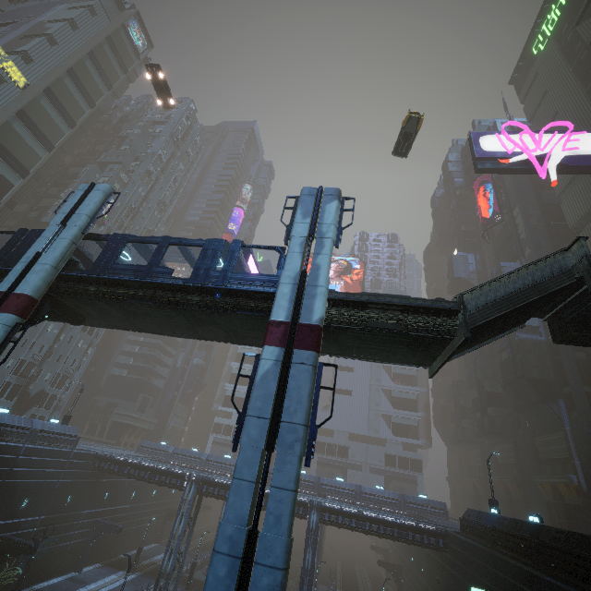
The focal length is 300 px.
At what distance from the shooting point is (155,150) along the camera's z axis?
62094 millimetres

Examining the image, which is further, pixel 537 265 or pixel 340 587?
pixel 340 587

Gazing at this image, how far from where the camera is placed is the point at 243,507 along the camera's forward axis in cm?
869

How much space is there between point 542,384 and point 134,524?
195 feet

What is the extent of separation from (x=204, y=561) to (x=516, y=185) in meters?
78.5

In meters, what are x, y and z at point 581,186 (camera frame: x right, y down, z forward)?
(34.73, -13.18, 35.91)

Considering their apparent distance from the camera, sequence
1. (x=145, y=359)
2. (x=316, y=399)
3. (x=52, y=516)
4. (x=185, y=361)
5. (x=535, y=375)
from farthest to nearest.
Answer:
(x=185, y=361)
(x=145, y=359)
(x=535, y=375)
(x=52, y=516)
(x=316, y=399)

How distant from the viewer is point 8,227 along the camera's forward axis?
170 ft

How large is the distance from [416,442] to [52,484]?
6527 cm

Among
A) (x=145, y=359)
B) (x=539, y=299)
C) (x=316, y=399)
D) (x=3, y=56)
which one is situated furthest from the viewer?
(x=145, y=359)

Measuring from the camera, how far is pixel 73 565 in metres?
33.9

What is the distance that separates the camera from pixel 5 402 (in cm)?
3797

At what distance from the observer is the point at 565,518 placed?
106 ft

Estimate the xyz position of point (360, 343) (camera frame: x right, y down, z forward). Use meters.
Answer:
(3.23, 2.41, 14.67)

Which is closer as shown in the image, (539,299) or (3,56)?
(539,299)

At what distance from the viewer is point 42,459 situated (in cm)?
2914

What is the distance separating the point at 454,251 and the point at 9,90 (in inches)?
3160

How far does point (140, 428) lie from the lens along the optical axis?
2522 inches

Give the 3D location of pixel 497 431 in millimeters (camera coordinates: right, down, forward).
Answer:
(31004, 20929, 45406)

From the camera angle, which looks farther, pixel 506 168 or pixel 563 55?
pixel 563 55

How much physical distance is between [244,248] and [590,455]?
41.4 m

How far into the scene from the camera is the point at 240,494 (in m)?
8.87

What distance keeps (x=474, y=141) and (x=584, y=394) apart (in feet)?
104
